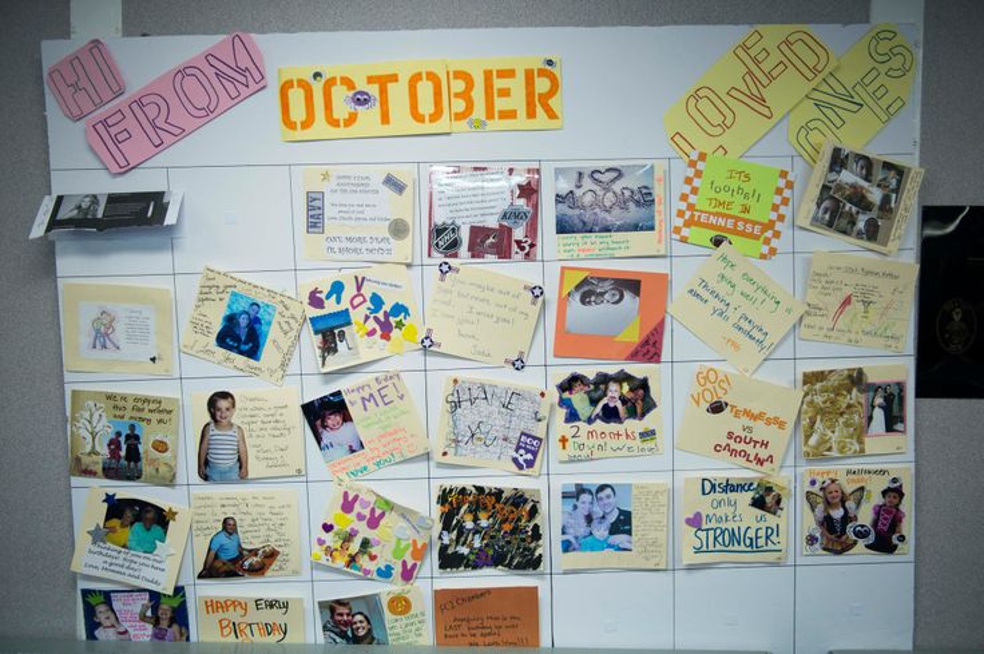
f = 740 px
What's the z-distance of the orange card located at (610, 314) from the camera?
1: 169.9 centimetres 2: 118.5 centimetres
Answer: 2: 118.5 centimetres
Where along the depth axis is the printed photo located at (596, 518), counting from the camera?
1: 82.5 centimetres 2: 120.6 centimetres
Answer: 2: 120.6 centimetres
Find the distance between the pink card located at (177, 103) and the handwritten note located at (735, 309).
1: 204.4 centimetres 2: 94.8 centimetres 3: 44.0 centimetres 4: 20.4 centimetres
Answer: 2: 94.8 centimetres
